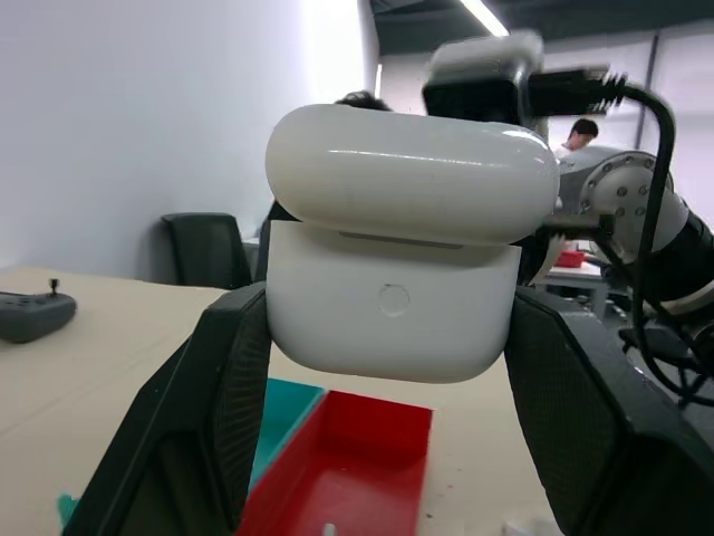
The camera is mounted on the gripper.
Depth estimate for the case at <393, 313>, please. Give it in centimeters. 8.8 cm
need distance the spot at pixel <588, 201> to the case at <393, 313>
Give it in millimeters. 215 mm
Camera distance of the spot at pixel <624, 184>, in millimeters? 244 mm
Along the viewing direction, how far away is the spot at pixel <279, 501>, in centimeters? 25.3 cm
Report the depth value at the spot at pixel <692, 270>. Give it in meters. 0.267 m
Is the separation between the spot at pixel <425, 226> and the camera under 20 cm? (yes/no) yes
